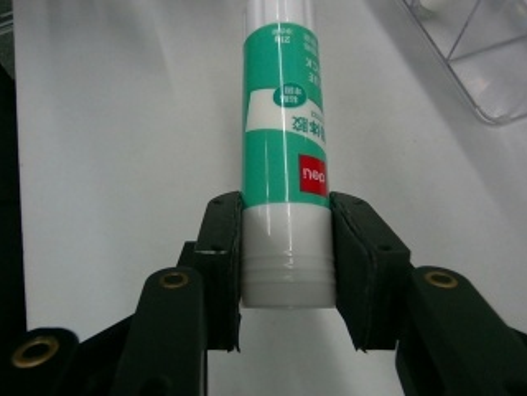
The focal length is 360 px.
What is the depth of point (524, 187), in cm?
16.3
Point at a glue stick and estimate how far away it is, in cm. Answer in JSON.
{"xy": [289, 278], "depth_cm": 7.6}
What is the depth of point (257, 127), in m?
0.086
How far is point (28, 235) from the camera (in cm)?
18.3
